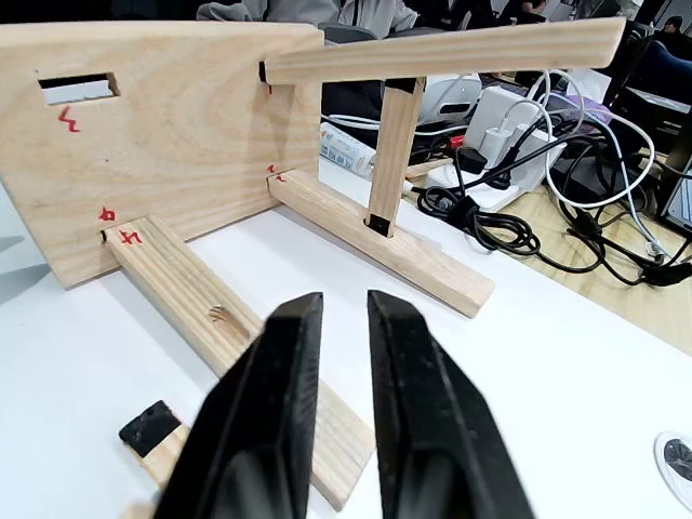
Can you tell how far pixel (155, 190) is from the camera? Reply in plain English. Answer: Looks like 0.235 metres.
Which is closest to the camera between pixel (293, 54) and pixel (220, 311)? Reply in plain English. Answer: Should be pixel (220, 311).
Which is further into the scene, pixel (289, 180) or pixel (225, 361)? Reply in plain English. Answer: Pixel (289, 180) lies farther out.
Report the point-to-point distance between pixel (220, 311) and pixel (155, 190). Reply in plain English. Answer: 0.106 metres
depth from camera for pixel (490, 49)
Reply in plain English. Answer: Somewhere near 0.177 metres.
